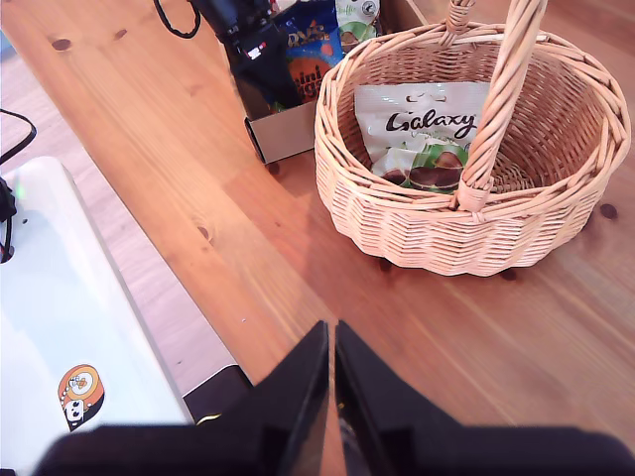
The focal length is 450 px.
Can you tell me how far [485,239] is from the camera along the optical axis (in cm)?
30.6

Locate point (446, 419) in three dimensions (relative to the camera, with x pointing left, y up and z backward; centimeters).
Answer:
(-2.2, -3.2, -8.0)

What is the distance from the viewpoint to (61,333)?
1.317 feet

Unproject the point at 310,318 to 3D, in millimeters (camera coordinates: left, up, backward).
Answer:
(12, -67, -383)

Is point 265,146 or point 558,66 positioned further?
point 265,146

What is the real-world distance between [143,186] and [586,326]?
1.421 ft

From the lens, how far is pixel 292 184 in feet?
1.486

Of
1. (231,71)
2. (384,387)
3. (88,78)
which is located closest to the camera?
(384,387)

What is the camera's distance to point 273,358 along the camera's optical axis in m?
0.370

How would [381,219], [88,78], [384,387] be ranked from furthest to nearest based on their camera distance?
[88,78], [381,219], [384,387]

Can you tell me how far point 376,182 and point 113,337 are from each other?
270 millimetres

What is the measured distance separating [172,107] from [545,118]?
39.7 cm

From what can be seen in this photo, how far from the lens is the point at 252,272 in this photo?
0.411 metres

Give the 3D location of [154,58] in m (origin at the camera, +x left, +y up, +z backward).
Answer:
(0.217, 0.233, -0.576)

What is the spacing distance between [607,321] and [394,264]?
6.70 inches

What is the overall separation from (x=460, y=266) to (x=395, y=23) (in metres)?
0.311

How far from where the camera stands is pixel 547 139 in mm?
390

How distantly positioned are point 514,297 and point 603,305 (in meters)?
0.067

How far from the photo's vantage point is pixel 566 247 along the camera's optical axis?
38.4 cm

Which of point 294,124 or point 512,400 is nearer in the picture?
point 512,400

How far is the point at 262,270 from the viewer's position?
16.18 inches

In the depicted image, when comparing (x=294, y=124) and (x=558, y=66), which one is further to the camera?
(x=294, y=124)

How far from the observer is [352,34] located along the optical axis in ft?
1.605
